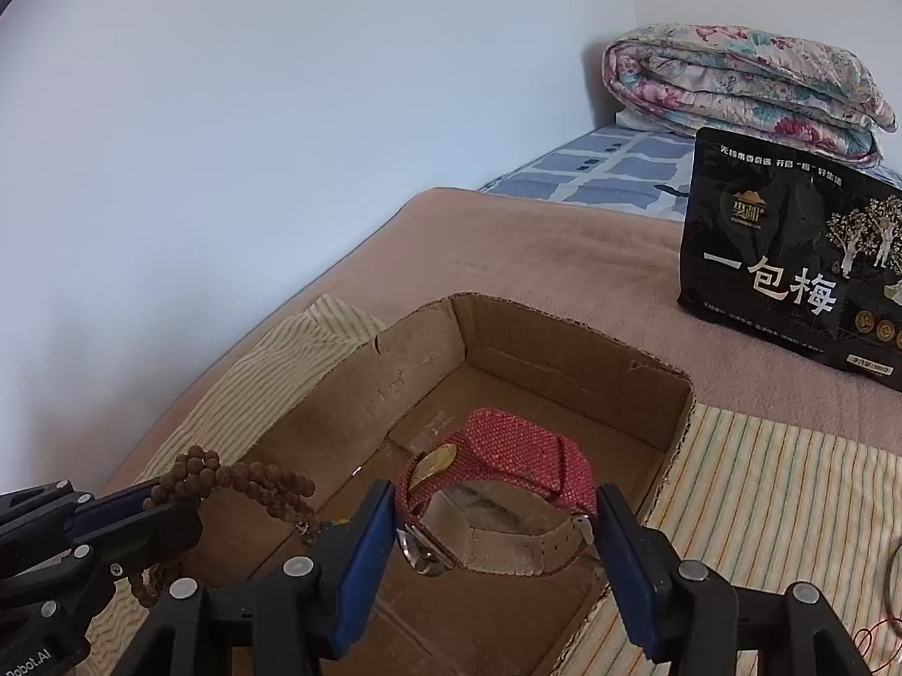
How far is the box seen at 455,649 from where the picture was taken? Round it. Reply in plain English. The depth of the box seen at 455,649 is 0.16 m.
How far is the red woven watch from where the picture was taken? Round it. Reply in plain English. The depth of the red woven watch is 0.10 m.
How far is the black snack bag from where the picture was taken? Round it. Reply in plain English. The depth of the black snack bag is 0.22 m.
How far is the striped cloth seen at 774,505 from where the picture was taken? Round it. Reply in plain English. The depth of the striped cloth seen at 774,505 is 0.18 m.
